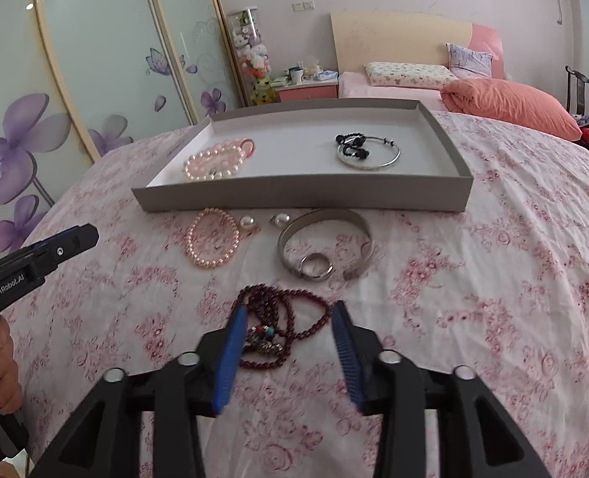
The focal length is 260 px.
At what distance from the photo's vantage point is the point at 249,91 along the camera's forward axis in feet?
6.550

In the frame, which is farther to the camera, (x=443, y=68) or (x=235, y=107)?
(x=235, y=107)

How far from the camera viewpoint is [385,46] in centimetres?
155.0

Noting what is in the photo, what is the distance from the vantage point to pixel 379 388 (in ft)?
0.215

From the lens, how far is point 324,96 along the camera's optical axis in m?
1.737

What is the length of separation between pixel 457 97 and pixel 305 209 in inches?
52.36

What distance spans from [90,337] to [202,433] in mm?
135

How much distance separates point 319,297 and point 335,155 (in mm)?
177

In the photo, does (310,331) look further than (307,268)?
No

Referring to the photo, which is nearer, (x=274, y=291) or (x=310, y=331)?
(x=310, y=331)

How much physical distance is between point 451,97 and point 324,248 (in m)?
1.469

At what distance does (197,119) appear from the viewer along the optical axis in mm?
1490

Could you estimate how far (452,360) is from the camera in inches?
4.43

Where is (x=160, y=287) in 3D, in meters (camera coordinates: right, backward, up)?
(-0.106, -0.184, -0.038)

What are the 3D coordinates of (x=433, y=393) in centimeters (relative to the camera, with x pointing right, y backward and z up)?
(4.4, -6.1, -4.7)

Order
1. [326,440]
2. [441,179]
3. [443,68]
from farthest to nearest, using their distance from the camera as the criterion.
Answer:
[443,68] > [441,179] > [326,440]

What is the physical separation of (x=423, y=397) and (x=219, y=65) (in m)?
2.264

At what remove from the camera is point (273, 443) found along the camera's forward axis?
0.100 meters

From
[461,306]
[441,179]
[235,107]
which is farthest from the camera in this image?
[235,107]

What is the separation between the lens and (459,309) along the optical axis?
132 millimetres

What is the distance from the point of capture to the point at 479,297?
0.134 m

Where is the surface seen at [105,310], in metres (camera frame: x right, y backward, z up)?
(-0.163, -0.176, -0.061)

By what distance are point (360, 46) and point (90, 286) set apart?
7.334 feet
